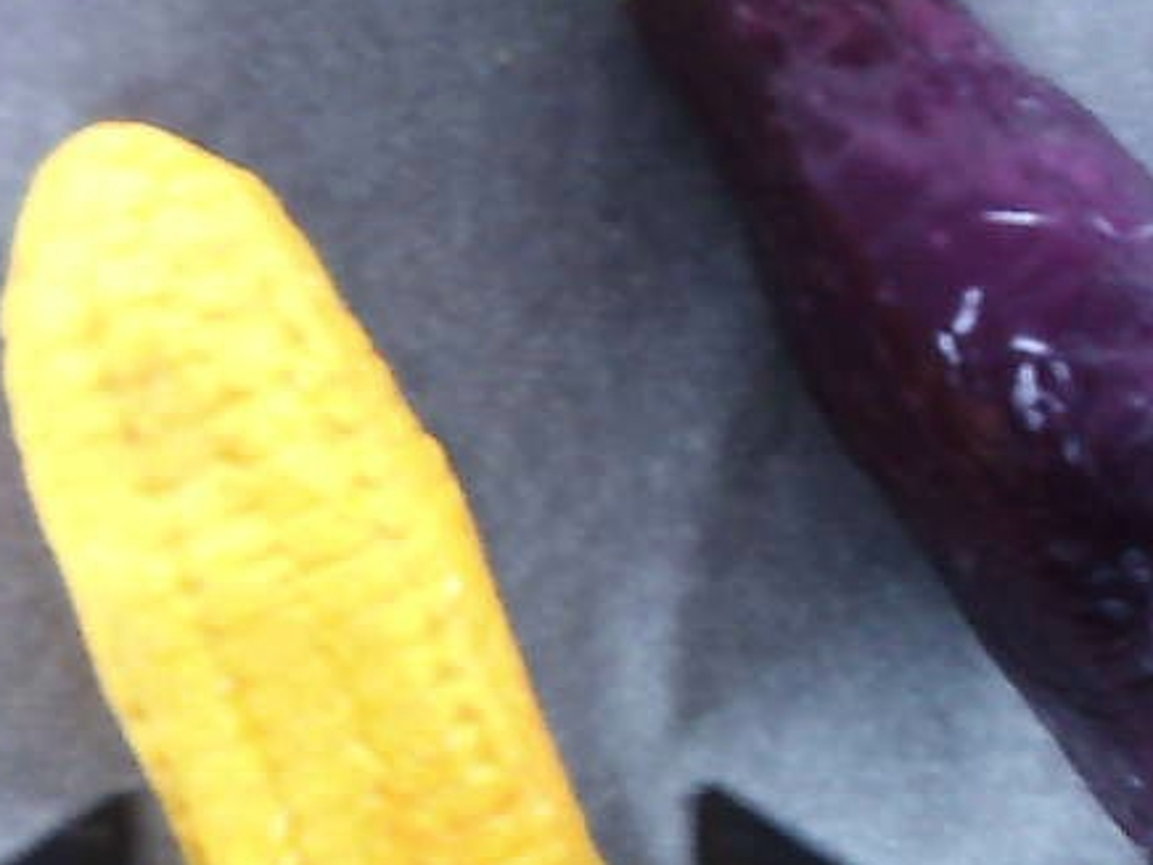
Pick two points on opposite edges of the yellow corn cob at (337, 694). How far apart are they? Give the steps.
True span ~ 3.7 cm
Endpoints: (146, 769), (508, 629)
Apparent span = sqrt((508 - 146)**2 + (769 - 629)**2) = 388 px
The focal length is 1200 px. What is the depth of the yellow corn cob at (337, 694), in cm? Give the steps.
Distance from the camera = focal length * true span / apparent span = 1200 * 3.7 / 388 = 11.4 cm
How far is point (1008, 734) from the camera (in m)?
0.16
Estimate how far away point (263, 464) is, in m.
0.11
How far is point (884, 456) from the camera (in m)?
0.13
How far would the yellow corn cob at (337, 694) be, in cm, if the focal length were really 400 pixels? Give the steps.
Distance from the camera = focal length * true span / apparent span = 400 * 3.7 / 388 = 3.8 cm
